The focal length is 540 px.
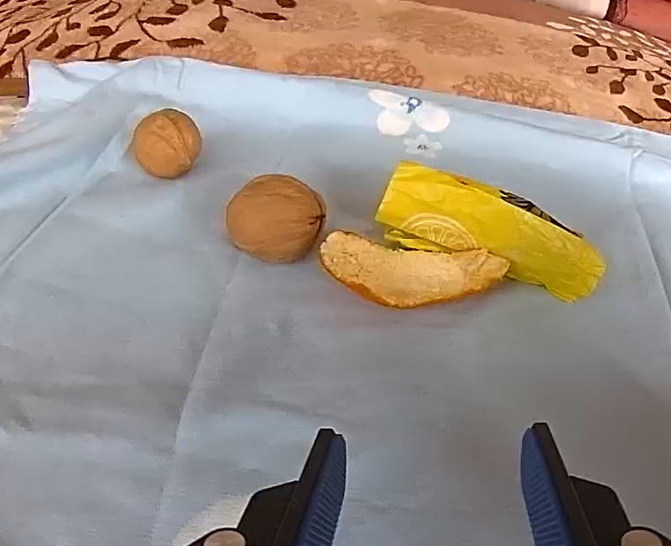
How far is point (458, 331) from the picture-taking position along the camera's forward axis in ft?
0.66

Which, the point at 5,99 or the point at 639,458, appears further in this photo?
the point at 5,99

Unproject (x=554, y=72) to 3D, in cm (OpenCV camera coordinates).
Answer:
(17.5, -17.0, 40.4)

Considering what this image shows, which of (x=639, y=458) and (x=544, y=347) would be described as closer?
(x=639, y=458)

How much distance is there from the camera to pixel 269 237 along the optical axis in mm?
204

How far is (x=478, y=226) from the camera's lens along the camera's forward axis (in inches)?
8.28

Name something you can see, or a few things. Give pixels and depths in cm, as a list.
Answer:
- light blue sheet (519, 392): 18.3 cm
- patterned blanket (343, 30): 41.2 cm
- yellow wrapper (502, 233): 20.9 cm
- orange peel (413, 273): 20.7 cm

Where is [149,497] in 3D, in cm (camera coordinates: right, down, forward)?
(-5.6, 6.3, 14.2)

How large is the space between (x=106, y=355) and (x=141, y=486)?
0.171 ft

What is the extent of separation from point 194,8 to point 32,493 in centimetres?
40.5

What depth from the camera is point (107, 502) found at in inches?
5.47

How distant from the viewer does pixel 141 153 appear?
245 millimetres

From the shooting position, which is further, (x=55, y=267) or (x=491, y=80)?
(x=491, y=80)

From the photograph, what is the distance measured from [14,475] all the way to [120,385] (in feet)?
0.16

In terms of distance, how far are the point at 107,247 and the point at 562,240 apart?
0.19m

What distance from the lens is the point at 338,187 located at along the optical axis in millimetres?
263

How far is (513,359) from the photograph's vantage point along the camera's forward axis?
0.637 feet

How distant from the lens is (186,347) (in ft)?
0.60
